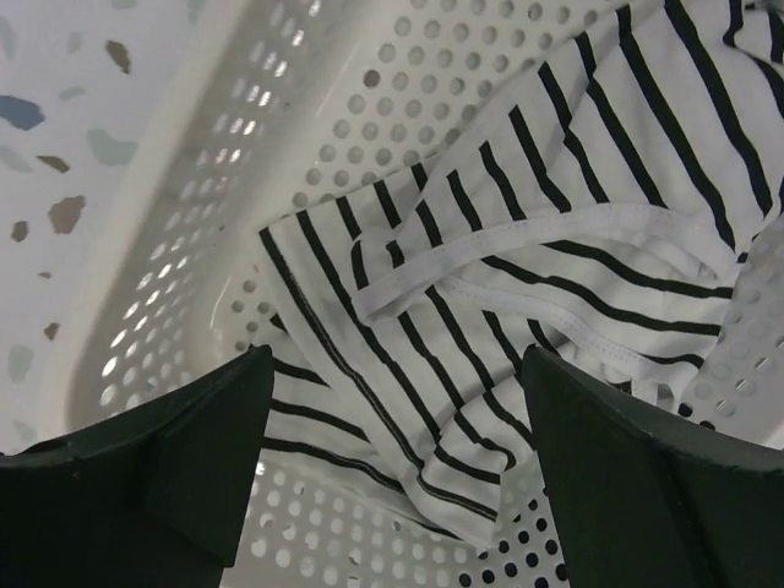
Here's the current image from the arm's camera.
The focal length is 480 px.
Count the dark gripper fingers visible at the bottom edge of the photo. Two gripper fingers
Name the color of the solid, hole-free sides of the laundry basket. The basket's sides are not hole-free; they are perforated, and the basket is white.
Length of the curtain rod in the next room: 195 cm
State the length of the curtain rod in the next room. The curtain rod in the next room is 195 cm long.
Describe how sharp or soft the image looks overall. The image is somewhat soft and grainy, with no crisp fine detail.
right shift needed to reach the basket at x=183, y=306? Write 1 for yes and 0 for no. 0
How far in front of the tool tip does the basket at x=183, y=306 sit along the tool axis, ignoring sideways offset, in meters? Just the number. 0.048
